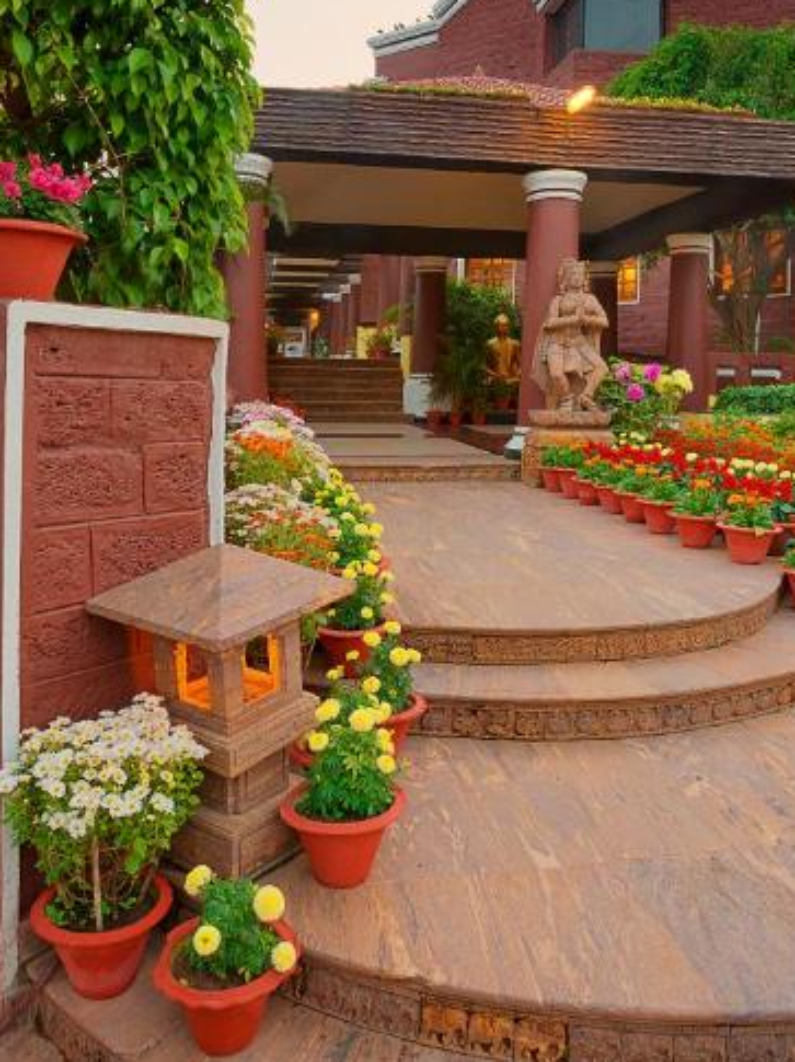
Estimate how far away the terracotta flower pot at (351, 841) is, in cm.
243.4
